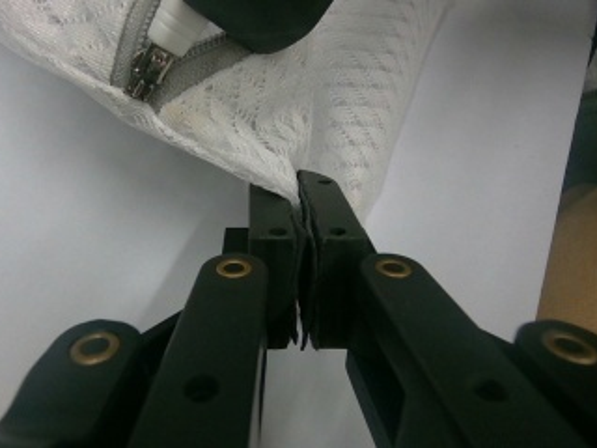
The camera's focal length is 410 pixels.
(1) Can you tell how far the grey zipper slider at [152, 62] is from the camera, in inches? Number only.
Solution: 3.3
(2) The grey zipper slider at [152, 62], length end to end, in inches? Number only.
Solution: 0.4
